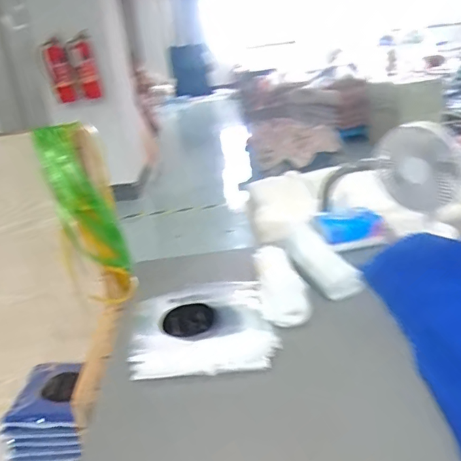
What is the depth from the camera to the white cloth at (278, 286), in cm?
85.9
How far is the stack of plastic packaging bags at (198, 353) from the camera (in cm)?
79.3
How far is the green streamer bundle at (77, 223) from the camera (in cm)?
85.6
